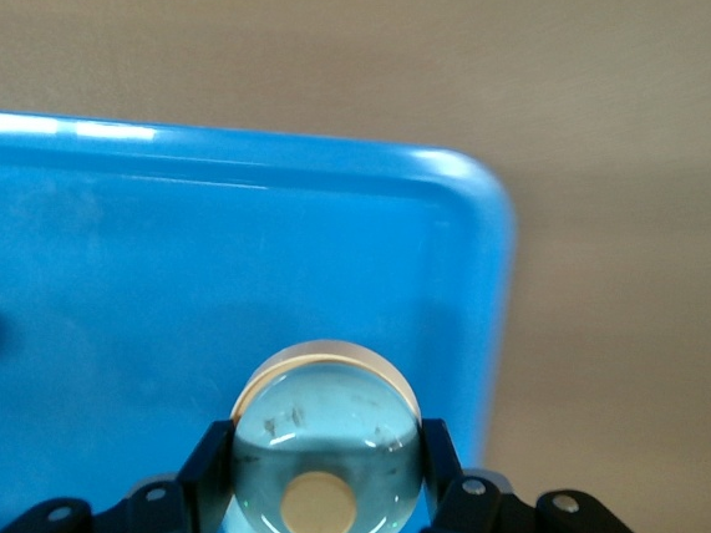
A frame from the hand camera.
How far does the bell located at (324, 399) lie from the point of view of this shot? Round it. 13 cm
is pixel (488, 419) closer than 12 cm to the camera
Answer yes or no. No
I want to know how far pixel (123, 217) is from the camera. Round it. 23 cm
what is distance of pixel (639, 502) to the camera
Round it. 27 cm
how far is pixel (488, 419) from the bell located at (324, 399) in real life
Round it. 15 cm
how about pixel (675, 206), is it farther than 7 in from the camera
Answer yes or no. Yes
